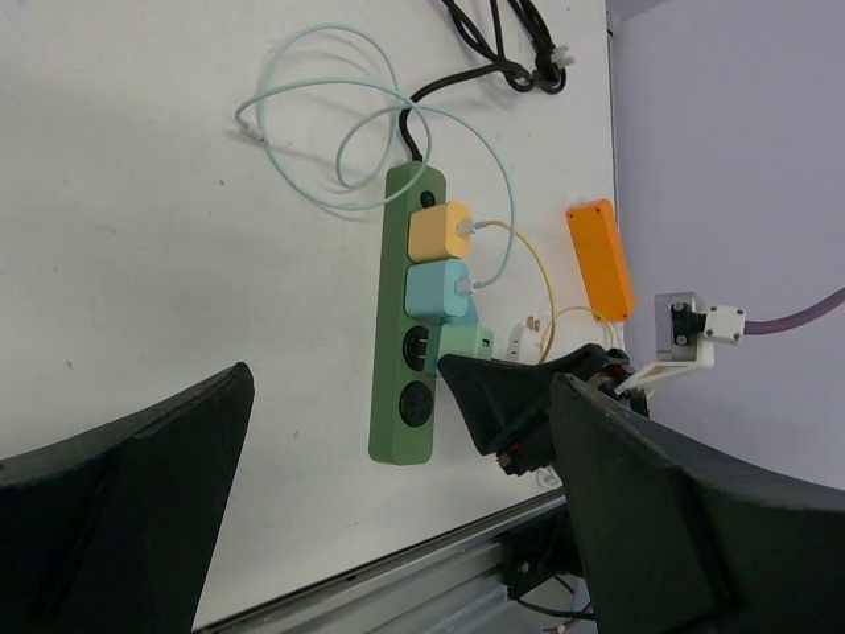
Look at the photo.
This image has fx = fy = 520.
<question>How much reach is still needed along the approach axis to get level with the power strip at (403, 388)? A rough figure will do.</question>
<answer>14 centimetres</answer>
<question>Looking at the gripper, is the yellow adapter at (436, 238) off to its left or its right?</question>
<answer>right</answer>
